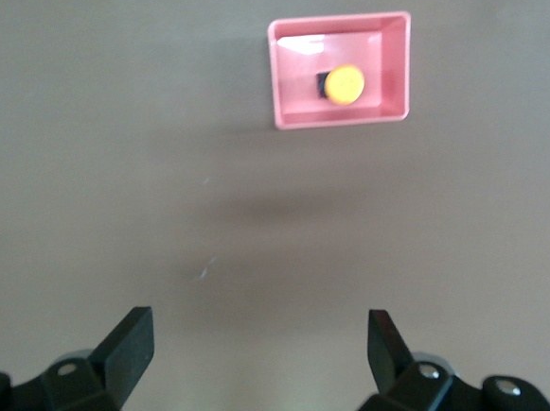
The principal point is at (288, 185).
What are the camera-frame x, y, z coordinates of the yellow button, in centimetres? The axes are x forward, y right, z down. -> (38.2, 5.8, -10.1)
